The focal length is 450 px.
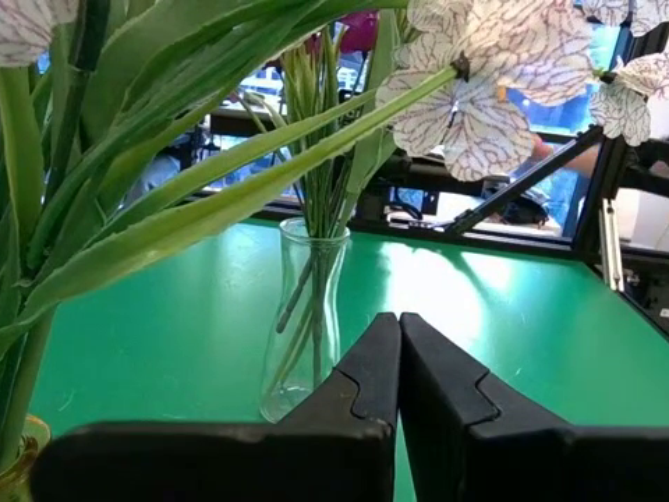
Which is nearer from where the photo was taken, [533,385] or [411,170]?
[533,385]

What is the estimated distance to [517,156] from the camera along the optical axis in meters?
0.076

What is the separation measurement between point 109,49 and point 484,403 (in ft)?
0.274

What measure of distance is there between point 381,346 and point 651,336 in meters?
0.587

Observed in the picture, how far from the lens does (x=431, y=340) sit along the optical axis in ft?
0.280

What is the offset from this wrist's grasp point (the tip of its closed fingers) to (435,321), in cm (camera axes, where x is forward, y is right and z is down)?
(39.9, 10.0, 6.0)

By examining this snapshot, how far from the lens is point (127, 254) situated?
0.087 m

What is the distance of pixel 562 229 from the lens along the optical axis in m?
0.804

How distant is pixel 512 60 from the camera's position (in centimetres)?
7.4

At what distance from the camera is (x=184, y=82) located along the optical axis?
8.1 centimetres

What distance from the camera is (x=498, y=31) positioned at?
7.6 cm

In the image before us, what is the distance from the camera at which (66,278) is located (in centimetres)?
8.7

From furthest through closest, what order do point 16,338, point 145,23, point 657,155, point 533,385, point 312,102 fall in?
point 657,155, point 533,385, point 312,102, point 16,338, point 145,23

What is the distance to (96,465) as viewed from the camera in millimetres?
36

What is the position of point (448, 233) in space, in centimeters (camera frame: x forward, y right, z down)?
(76.2, 19.5, -3.0)

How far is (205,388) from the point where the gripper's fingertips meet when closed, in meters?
0.301

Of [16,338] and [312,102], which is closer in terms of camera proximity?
[16,338]

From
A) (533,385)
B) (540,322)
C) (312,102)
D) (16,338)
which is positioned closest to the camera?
(16,338)

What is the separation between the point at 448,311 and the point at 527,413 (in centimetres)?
48.9

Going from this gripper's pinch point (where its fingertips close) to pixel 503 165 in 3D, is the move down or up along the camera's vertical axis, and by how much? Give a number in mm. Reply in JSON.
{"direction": "up", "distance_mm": 35}

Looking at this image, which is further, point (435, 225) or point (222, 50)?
point (435, 225)

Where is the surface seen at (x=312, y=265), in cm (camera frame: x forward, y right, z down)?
(29.6, -1.3, 1.0)

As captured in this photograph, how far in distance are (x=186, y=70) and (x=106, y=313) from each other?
0.435m

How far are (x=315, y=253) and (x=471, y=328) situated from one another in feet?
0.921

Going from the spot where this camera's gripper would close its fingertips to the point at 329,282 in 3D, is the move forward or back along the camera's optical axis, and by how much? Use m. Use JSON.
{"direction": "forward", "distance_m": 0.198}

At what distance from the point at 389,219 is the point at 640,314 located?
406mm

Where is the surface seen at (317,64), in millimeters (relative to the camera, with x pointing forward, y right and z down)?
(264, -10, -108)
